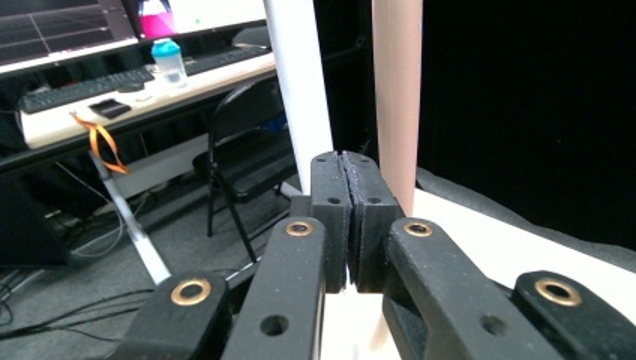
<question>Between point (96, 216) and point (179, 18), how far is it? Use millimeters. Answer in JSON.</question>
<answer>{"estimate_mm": 1207}</answer>
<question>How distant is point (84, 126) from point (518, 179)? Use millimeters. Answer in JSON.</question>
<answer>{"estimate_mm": 1474}</answer>
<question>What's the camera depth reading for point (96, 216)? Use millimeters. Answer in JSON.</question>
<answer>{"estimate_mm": 1833}</answer>
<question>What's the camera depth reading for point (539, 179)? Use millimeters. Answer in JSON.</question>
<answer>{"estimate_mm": 1186}</answer>
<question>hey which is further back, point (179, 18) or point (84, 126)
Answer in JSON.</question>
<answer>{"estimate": "point (179, 18)"}</answer>
